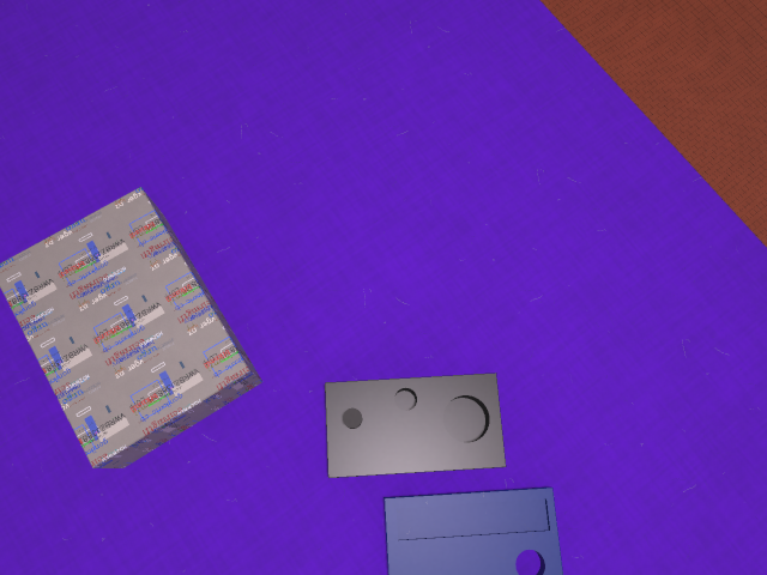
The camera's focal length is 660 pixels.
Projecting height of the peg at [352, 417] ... 1.2 cm
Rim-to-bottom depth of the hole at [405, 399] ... 1.9 cm
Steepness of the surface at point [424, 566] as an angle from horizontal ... 0°
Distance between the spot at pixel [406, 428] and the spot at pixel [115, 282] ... 23.3 cm
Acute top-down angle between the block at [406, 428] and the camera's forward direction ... 82°
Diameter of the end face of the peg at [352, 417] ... 1.4 cm
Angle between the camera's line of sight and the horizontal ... 75°
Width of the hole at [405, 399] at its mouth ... 1.7 cm
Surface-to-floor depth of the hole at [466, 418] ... 1.8 cm
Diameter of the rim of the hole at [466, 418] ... 3.4 cm
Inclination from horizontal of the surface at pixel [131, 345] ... 0°
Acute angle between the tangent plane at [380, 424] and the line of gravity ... 90°
